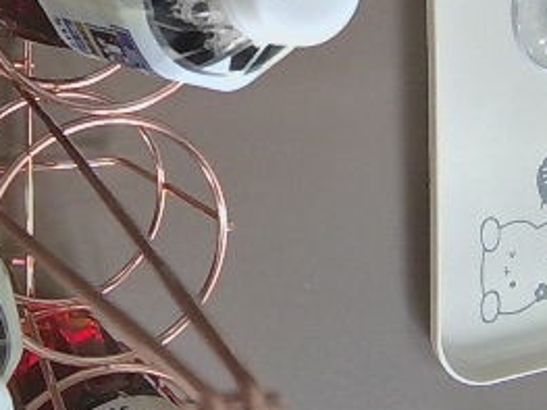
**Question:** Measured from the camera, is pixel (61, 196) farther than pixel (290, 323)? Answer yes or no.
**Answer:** no

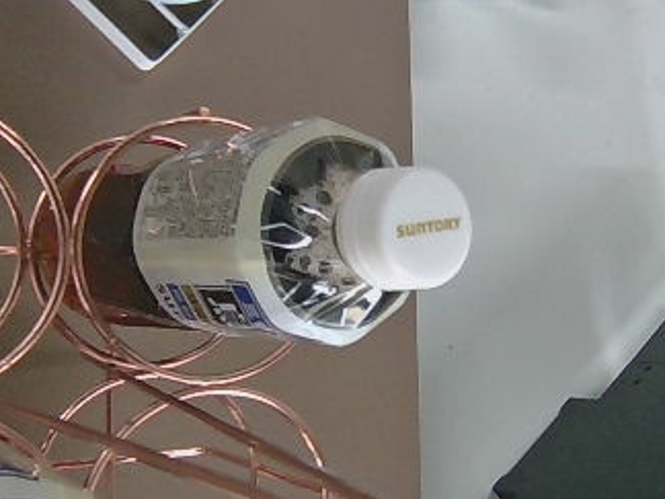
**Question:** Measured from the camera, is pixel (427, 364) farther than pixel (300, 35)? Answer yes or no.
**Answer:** yes

